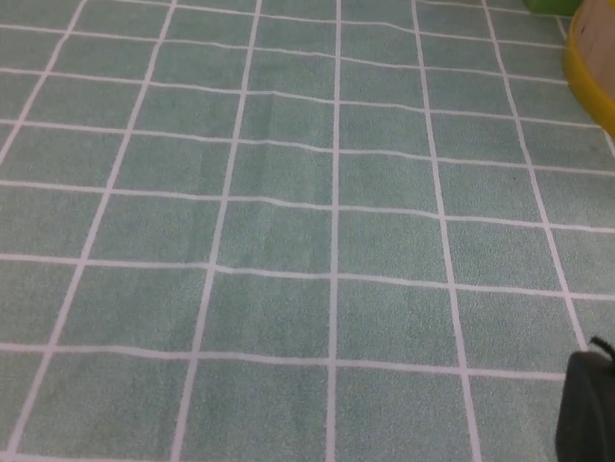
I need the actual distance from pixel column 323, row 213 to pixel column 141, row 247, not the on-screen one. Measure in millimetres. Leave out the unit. 77
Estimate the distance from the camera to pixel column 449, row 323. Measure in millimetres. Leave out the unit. 258
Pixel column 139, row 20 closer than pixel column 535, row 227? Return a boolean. False
